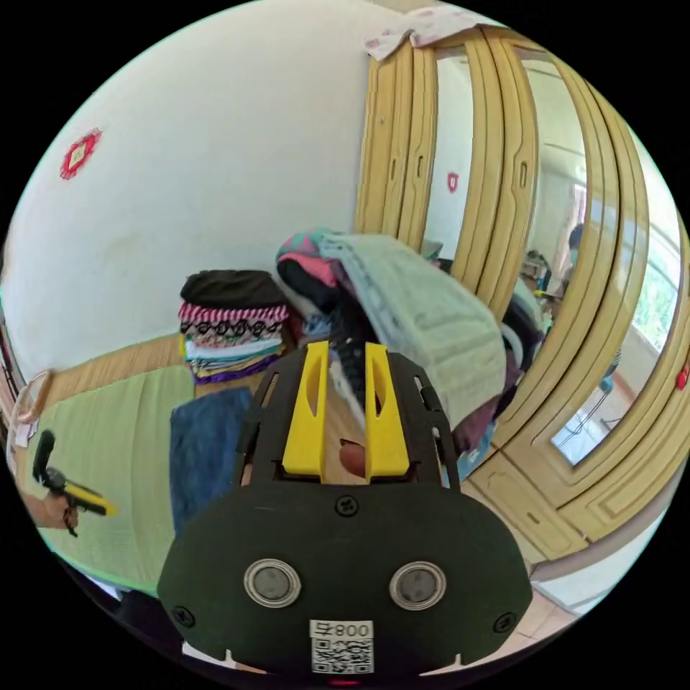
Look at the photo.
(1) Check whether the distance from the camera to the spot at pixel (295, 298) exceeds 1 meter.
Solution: no
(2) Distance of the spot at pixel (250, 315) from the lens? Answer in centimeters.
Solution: 48.9 centimeters from the camera.
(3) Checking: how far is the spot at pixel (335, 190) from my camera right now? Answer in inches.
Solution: Approximately 30.4 inches.
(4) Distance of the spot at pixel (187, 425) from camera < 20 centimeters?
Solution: no
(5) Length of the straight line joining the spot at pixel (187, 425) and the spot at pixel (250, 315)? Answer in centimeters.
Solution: It comes to 31.5 centimeters.
